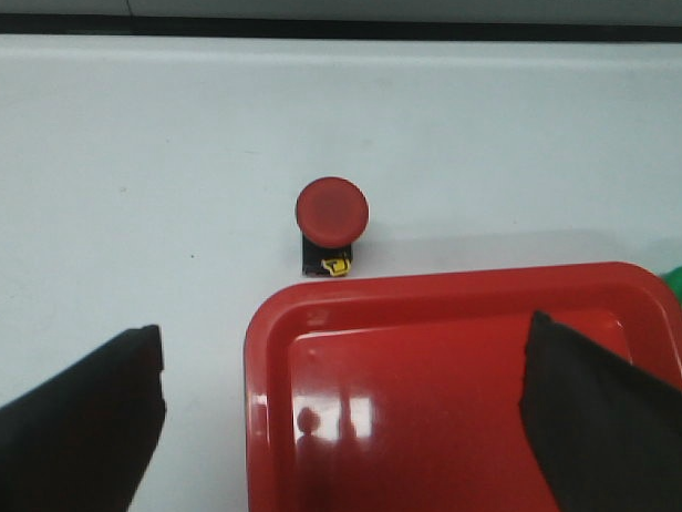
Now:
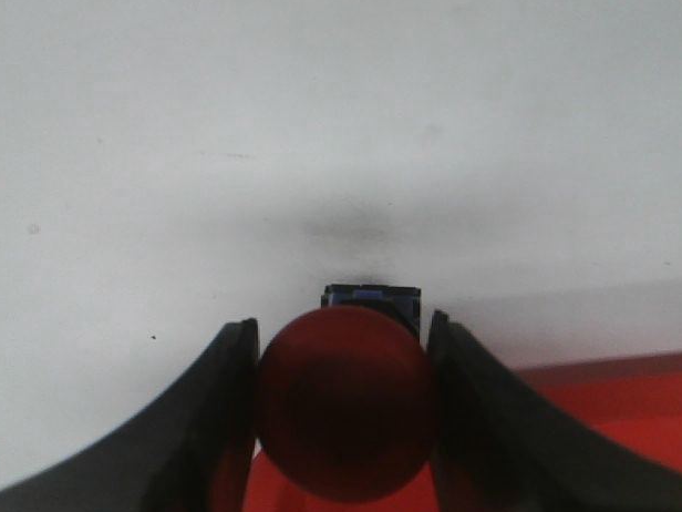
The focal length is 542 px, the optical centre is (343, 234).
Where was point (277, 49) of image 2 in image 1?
[275, 96]
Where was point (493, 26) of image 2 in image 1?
[402, 88]
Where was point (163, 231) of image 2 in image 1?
[202, 194]
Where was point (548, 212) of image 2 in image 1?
[439, 191]
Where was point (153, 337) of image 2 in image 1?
[192, 256]
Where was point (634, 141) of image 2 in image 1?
[490, 153]
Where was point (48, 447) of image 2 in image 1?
[119, 321]
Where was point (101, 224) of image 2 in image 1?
[164, 189]
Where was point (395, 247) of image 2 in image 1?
hidden
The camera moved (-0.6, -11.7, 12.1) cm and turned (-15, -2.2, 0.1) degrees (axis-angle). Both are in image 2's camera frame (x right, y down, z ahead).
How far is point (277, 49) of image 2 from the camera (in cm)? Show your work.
Match in image 1: (275, 96)
Lens distortion: small
Corrected for the turn = (275, 96) rotated by (15, 2.2, -0.1) degrees = (289, -69)
Shift in y = -69 - 49 = -118 px
Pixels from centre = -69 - 234 = -303 px
Depth = (focal length · move down - pixels from centre · move ahead) / shift = (542 · (-11.7) - (-303) · 12.1) / (-118) = (-6341.4 - (-3666.3)) / (-118) = -2675.1 / (-118) = 22.7 cm
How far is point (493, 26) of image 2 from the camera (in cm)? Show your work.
Match in image 1: (402, 88)
Lens distortion: small
Corrected for the turn = (402, 88) rotated by (15, 2.2, -0.1) degrees = (431, -81)
Shift in y = -81 - 26 = -107 px
Pixels from centre = -81 - 234 = -315 px
Depth = (focal length · move down - pixels from centre · move ahead) / shift = (542 · (-11.7) - (-315) · 12.1) / (-107) = (-6341.4 - (-3811.5)) / (-107) = -2529.9 / (-107) = 23.6 cm
